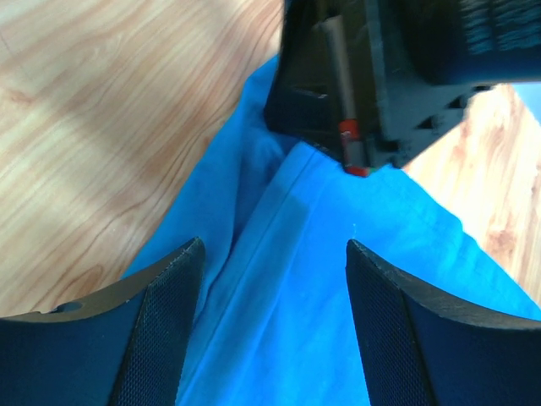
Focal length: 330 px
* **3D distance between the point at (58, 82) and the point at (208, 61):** 7.2 cm
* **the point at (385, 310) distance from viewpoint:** 9.6 cm
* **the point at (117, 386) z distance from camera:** 7.0 cm
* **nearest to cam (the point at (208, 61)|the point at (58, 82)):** The point at (58, 82)
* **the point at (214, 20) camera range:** 18.1 cm
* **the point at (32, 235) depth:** 13.1 cm
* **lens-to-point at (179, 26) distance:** 17.1 cm
